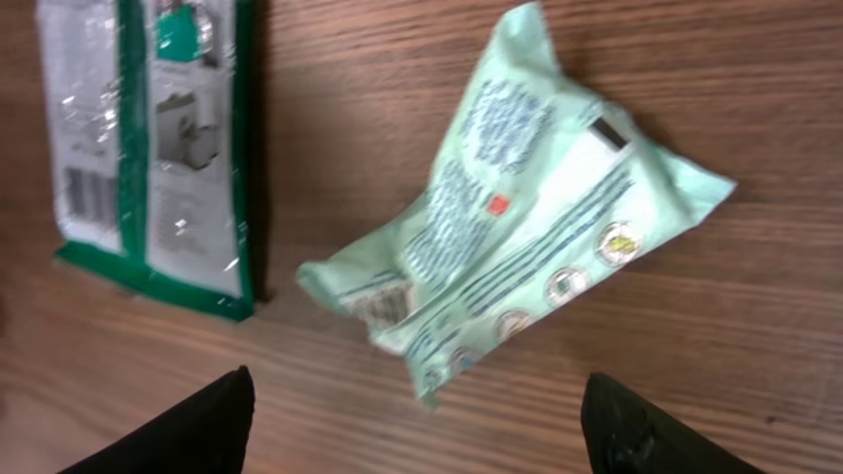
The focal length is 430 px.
**Which half of a non-mirrored copy of this photo contains the green packet at pixel [557, 196], left or right? Return JSON.**
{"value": "right"}

**If y increases upward from the bottom of the image, is the y of the green packet at pixel [557, 196] minus the y of the mint wipes pack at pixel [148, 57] negative or positive? Return JSON.**
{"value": "negative"}

**Were the green packet at pixel [557, 196] and the barcode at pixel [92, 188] swapped, would the camera then see the green packet at pixel [557, 196] to the right or left of the barcode? Return JSON.**
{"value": "left"}

**One statement says the mint wipes pack is right of the image centre; another says it is left. Which should be accepted, the first or the second? Return JSON.**
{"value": "the second"}

**First claim: the green packet at pixel [557, 196] is nearer the camera than the barcode. Second claim: the barcode is nearer the camera than the green packet at pixel [557, 196]. Which is false, the second claim or the first claim? Return JSON.**
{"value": "the second claim"}

**First claim: the green packet at pixel [557, 196] is not nearer the camera than the mint wipes pack. Second claim: the mint wipes pack is not nearer the camera than the green packet at pixel [557, 196]. Which is mistaken, the second claim or the first claim? Return JSON.**
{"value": "the first claim"}

